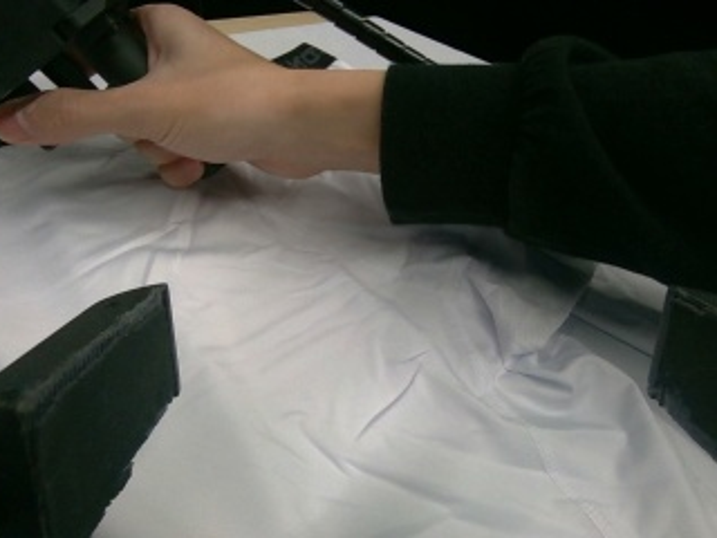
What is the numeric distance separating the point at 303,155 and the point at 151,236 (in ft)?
0.263

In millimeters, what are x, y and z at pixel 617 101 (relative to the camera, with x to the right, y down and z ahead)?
(99, -64, 182)

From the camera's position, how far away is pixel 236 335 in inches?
7.60

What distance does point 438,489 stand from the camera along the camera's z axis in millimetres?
160

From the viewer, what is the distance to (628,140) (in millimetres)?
182

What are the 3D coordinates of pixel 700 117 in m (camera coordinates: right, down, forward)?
(0.125, -0.055, 0.174)

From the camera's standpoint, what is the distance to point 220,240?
0.234 meters

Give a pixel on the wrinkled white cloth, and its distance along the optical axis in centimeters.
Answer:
(343,379), 18.7 centimeters

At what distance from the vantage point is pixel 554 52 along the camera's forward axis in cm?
19.0

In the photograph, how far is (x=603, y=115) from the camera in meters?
0.183

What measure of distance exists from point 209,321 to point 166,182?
0.094 meters

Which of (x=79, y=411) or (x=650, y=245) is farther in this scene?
(x=650, y=245)

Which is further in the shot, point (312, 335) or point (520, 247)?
point (520, 247)

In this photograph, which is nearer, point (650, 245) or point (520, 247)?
point (650, 245)

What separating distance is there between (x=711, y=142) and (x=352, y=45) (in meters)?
0.427

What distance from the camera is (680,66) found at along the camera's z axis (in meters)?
0.181

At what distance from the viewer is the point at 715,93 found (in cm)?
17.2
